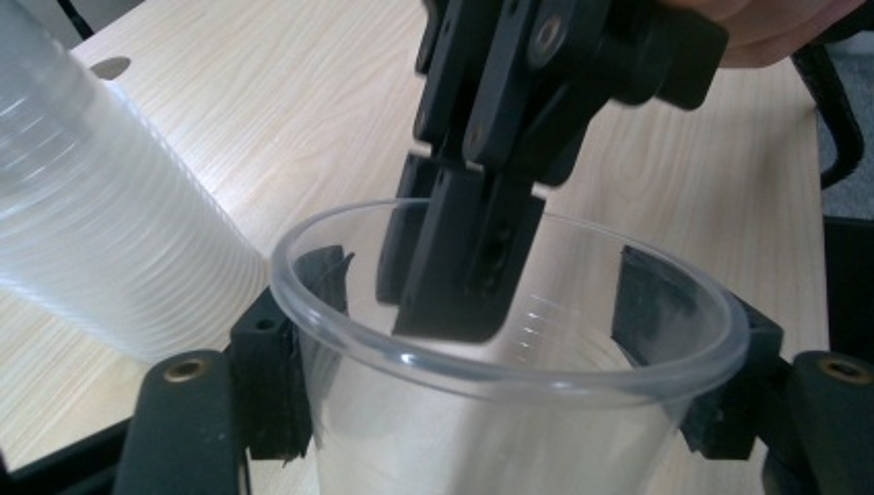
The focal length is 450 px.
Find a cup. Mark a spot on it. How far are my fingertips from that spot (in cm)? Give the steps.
Where the fingertips would meet: at (475, 277), depth: about 11.4 cm
Cup: at (541, 411), depth: about 5.8 cm
Ahead = object depth - fingertip depth = 5.8 - 11.4 = -5.6 cm
Right of the fingertips: about 0.4 cm
Down from the fingertips: about 1.4 cm
Straight-line distance = sqrt(ahead^2 + right^2 + down^2) = sqrt((-5.6)^2 + 0.4^2 + 1.4^2) = 5.8 cm
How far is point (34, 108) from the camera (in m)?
0.121
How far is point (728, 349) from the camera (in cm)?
6.7
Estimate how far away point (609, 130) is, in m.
0.231
